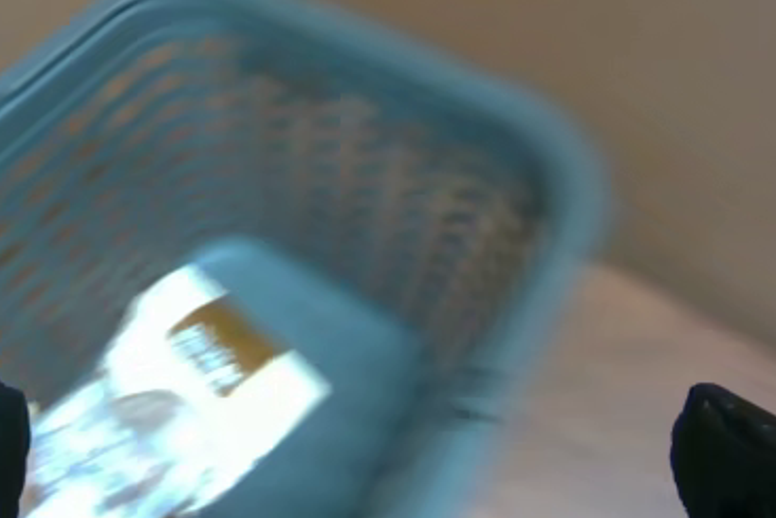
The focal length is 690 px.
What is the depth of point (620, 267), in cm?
64.0
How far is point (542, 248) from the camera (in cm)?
30.9
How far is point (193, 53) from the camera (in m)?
0.45
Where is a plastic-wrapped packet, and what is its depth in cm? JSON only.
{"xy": [155, 436], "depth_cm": 49.1}
